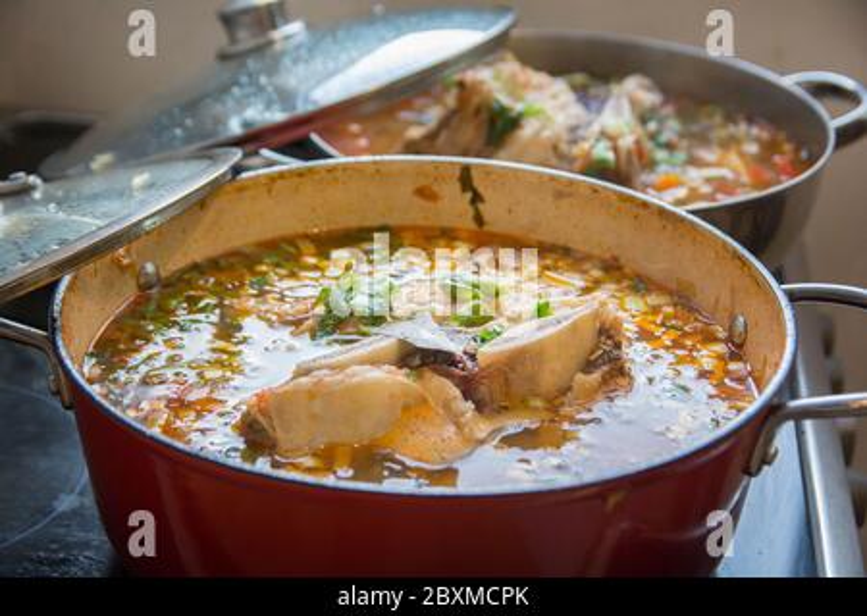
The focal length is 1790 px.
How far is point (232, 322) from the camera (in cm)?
84.9
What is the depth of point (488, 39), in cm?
101.2
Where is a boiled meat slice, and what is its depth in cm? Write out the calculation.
Position in the image: (334, 407)
Edge pixels: (259, 422), (420, 389)
Size in pixels = √((420 − 259)² + (422 − 389)²) = 164 px
Real size ≈ 6.8 cm
Depth = focal length × real size ÷ size in pixels = 1790 × 6.8 ÷ 164 = 74.2 cm
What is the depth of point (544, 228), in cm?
92.2
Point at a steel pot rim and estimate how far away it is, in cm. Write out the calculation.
Position in the image: (478, 491)
Edge pixels: (79, 387), (790, 341)
Size in pixels = √((790 − 79)² + (387 − 341)²) = 712 px
Real size ≈ 26.5 cm
Depth = focal length × real size ÷ size in pixels = 1790 × 26.5 ÷ 712 = 66.6 cm
